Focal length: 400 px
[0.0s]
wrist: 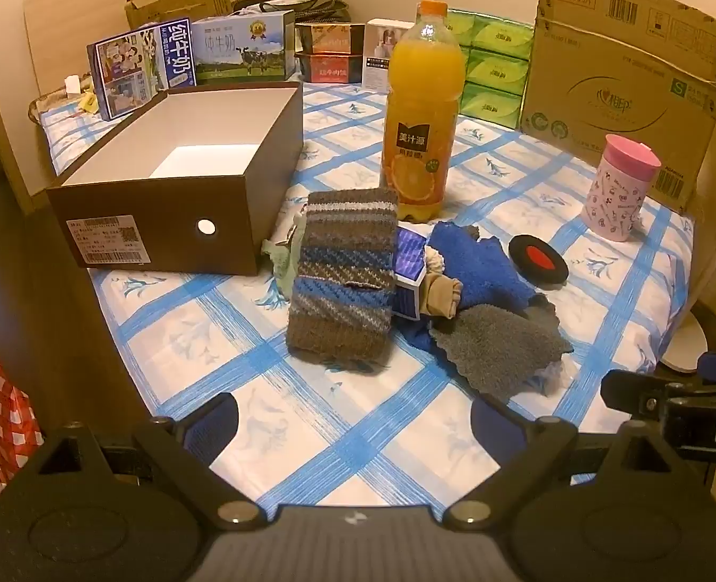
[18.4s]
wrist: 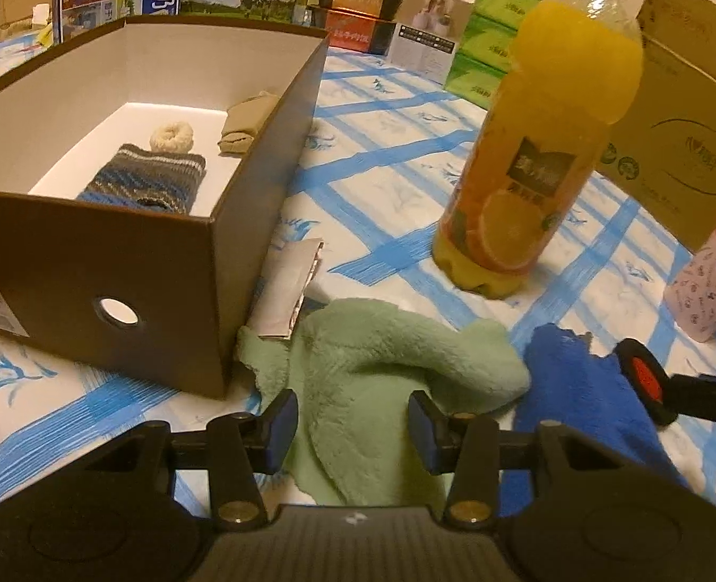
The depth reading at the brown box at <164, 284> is 0.13 metres.
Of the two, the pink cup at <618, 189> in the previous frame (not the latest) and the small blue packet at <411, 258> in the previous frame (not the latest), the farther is the pink cup.
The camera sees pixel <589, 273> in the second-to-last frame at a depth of 0.44 metres.
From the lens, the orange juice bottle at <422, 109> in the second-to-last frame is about 0.40 metres away.
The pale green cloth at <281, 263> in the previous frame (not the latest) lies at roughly 0.39 metres from the camera.
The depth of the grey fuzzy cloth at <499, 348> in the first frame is 0.30 metres.
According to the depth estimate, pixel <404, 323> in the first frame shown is 0.36 metres from the camera.
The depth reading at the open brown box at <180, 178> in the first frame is 0.33 metres.
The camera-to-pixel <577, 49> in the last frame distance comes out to 0.17 metres.
